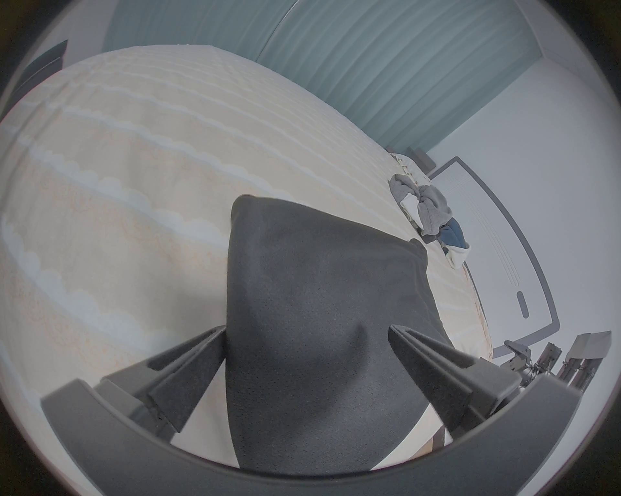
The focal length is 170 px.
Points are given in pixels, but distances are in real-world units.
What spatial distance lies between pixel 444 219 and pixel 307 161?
1.372 feet

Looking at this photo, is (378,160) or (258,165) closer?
(258,165)

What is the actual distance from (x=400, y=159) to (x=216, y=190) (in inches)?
54.94

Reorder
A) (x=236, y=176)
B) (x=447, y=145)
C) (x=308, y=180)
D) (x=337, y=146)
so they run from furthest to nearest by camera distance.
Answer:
1. (x=447, y=145)
2. (x=337, y=146)
3. (x=308, y=180)
4. (x=236, y=176)

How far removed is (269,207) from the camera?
0.439ft

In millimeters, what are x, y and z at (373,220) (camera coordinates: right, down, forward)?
(111, -48, 276)

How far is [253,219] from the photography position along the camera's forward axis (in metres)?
0.121

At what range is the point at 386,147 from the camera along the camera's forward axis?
1398mm

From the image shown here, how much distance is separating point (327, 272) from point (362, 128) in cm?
158.1

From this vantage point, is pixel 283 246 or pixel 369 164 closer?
pixel 283 246

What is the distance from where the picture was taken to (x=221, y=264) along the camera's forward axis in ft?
0.340

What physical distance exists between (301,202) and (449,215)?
18.97 inches

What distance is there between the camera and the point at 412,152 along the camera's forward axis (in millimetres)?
1378

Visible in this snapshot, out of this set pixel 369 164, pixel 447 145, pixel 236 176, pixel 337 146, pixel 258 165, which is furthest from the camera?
pixel 447 145

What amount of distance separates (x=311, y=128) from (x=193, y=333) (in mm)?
438

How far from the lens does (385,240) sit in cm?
23.3

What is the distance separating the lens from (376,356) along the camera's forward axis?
0.124 m

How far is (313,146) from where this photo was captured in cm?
29.0

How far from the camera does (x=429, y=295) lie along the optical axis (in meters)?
0.255

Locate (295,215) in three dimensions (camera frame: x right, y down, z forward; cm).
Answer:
(-1.2, -2.9, 14.4)

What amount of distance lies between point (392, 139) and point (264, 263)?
179.4cm

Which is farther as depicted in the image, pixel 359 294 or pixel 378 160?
pixel 378 160

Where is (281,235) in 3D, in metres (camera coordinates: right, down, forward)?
(-0.022, -0.010, 0.129)
